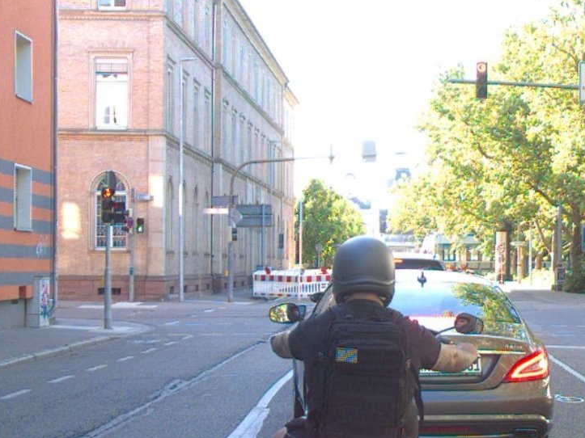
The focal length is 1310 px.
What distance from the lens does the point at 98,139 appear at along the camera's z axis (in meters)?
49.2

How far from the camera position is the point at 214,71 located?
61.2 meters

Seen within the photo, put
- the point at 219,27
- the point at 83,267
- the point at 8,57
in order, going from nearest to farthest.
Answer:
the point at 8,57 < the point at 83,267 < the point at 219,27

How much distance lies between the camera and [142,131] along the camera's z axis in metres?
49.1

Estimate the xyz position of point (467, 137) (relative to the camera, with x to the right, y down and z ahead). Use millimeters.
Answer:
(10274, -4584, 76566)

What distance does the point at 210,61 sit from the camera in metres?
59.6

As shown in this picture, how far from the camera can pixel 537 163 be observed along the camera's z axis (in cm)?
6925

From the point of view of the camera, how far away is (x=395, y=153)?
51743 millimetres

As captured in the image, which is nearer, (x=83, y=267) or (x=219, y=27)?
(x=83, y=267)

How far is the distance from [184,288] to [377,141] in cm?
958

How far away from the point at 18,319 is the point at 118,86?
21.0 metres

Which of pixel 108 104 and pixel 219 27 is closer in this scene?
pixel 108 104

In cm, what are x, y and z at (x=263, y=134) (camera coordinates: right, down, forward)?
(-169, -482, 7898)

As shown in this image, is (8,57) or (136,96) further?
(136,96)

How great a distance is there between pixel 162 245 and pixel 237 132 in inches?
782

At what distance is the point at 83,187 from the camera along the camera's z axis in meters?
49.3

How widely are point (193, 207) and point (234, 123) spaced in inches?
484

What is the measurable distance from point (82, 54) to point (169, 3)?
4.15 meters

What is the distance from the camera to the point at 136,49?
162ft

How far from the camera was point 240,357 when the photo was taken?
21963mm

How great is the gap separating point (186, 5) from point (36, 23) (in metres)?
24.6

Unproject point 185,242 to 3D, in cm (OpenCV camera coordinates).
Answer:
(-434, 91, 5445)

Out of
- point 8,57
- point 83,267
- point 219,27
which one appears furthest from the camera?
point 219,27
